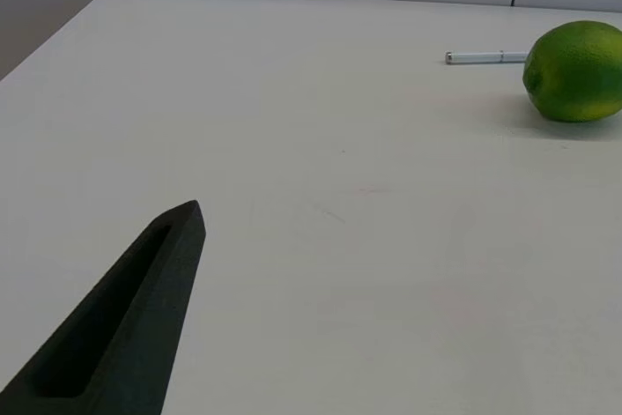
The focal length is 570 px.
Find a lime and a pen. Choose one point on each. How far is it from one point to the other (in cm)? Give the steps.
Lime: at (584, 70), depth ≈ 36.7 cm
Pen: at (483, 57), depth ≈ 48.0 cm
Gap across the image ≈ 6.4 cm
Depth gap = 48.0 - 36.7 = 11.3 cm
Distance = √(gap across the image² + depth gap²) = √(6.4² + 11.3²) = 13.0 cm
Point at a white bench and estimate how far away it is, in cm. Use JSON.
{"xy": [302, 207], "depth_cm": 32.0}
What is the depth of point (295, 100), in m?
0.416
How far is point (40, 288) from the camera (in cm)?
26.4
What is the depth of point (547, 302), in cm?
27.3
